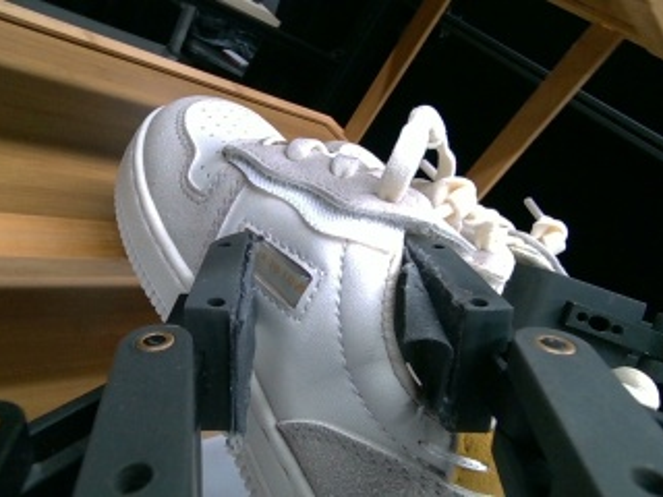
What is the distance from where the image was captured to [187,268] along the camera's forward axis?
118 millimetres

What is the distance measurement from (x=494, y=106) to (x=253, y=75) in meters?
0.873

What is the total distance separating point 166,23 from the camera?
175.8 cm

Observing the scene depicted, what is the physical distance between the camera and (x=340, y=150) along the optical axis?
159mm

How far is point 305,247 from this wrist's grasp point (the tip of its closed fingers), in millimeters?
13

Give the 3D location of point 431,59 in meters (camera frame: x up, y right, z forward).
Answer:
(0.588, 0.308, 1.427)

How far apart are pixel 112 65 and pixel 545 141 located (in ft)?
3.590

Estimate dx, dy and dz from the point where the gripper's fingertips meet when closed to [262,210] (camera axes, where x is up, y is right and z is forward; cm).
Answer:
(1.8, -1.7, 0.2)

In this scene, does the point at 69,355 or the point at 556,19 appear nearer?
the point at 69,355

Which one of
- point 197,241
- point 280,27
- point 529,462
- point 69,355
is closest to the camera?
point 529,462

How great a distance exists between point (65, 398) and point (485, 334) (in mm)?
309

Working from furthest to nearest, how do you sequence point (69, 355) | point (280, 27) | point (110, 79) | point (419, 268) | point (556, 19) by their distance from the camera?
1. point (280, 27)
2. point (556, 19)
3. point (69, 355)
4. point (110, 79)
5. point (419, 268)

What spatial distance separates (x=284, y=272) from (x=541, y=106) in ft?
0.948

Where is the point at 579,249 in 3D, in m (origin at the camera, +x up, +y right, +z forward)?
(-0.002, 0.570, 1.098)

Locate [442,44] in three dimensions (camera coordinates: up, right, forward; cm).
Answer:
(62.1, 33.3, 140.0)

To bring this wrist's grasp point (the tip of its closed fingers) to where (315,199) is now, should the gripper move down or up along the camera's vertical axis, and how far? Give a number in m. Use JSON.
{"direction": "up", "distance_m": 0.020}

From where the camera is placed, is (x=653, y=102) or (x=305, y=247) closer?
(x=305, y=247)

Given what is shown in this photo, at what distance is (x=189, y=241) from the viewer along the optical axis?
0.122 m

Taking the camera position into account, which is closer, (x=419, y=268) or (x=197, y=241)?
(x=419, y=268)

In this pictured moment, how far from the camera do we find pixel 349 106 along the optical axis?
5.426 feet

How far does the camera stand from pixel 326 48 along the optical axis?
1585 millimetres

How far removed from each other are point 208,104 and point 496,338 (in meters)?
0.134

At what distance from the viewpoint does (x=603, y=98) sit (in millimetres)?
1071

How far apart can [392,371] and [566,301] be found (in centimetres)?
9.4

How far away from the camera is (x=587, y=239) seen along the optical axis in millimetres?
1089

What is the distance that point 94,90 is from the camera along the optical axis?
25.9 cm

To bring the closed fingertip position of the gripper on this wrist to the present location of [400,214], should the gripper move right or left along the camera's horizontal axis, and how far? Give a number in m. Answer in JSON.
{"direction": "right", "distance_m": 0.018}
